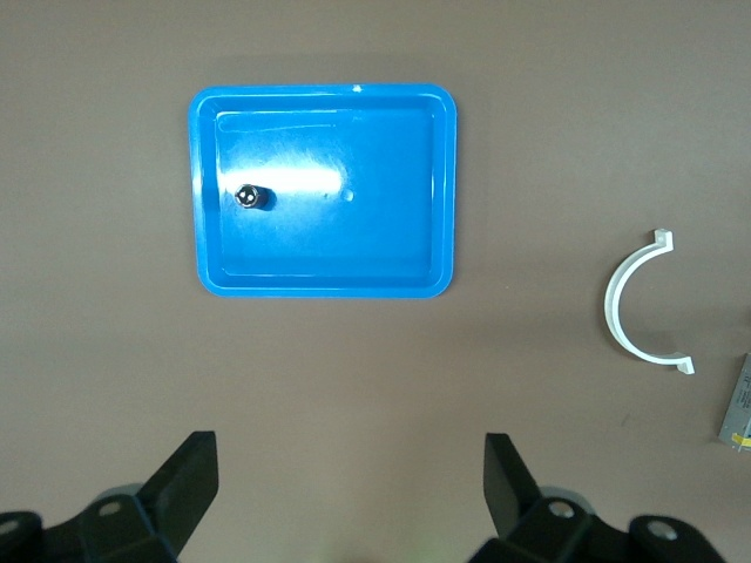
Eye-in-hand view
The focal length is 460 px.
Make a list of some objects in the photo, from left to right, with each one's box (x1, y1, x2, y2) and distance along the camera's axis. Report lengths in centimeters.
1. blue plastic tray: [189, 84, 456, 298], 59.8 cm
2. black metal nut: [235, 184, 269, 209], 55.6 cm
3. white curved plastic part: [604, 229, 695, 374], 57.6 cm

